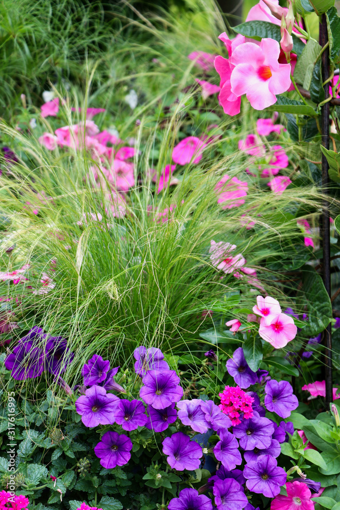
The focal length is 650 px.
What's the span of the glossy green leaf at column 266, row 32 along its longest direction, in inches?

Maybe 3.7 inches.

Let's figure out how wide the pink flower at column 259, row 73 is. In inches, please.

The pink flower at column 259, row 73: about 3.0 inches.

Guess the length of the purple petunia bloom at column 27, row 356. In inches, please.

I make the purple petunia bloom at column 27, row 356 about 2.6 inches.

